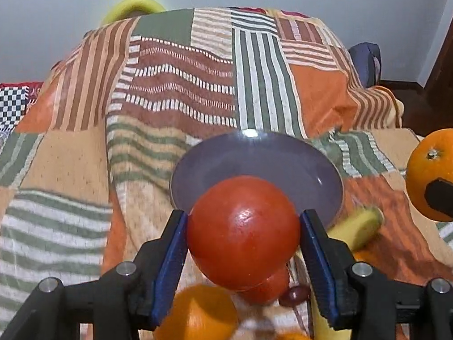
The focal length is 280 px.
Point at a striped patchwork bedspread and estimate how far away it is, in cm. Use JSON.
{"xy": [69, 192], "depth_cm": 26.3}
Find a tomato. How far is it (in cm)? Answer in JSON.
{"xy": [243, 226], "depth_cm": 9.8}
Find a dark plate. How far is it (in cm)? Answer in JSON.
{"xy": [281, 159], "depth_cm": 34.7}
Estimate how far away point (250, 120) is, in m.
0.423
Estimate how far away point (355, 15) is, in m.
1.408
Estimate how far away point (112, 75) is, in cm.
37.7
